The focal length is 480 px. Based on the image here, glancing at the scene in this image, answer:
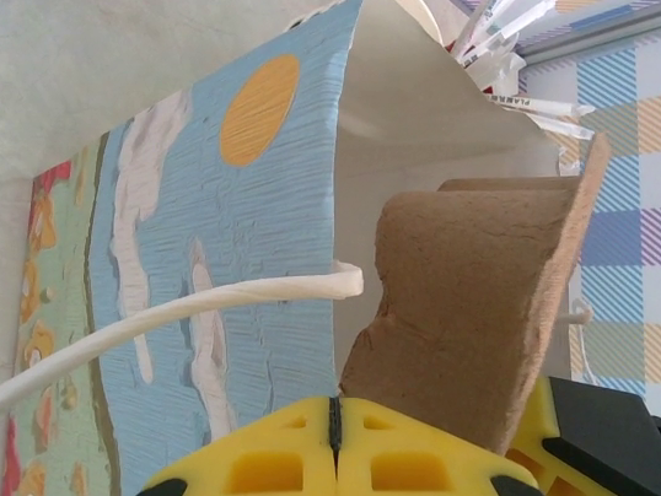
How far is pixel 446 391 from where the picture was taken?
0.11 m

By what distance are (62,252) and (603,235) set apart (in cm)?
79.3

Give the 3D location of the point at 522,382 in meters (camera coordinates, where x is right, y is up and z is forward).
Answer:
(0.040, -0.028, 0.101)

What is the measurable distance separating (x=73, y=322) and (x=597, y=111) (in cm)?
85.2

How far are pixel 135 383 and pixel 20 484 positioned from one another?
0.15 meters

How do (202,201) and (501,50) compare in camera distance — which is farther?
(501,50)

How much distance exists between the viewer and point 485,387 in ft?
0.35

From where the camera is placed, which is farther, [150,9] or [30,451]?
[150,9]

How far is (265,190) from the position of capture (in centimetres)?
11.5

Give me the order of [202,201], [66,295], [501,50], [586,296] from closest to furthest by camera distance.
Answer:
[202,201] < [66,295] < [501,50] < [586,296]

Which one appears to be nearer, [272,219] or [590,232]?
[272,219]

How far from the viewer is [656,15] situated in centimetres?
71.9

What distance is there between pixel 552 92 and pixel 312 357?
901 millimetres

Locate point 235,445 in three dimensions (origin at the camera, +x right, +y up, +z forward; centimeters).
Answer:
(-1.4, -2.9, 7.1)

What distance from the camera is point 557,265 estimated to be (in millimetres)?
99

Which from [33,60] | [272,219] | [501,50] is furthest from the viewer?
[501,50]

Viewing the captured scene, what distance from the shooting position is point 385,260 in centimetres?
12.6

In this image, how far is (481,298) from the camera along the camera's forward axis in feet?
0.35

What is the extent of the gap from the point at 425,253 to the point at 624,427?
79mm

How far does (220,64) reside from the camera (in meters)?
0.39

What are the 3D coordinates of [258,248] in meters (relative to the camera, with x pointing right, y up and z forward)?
(-0.017, 0.000, 0.117)

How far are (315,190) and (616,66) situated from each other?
0.88 m

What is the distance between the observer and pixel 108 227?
190 millimetres
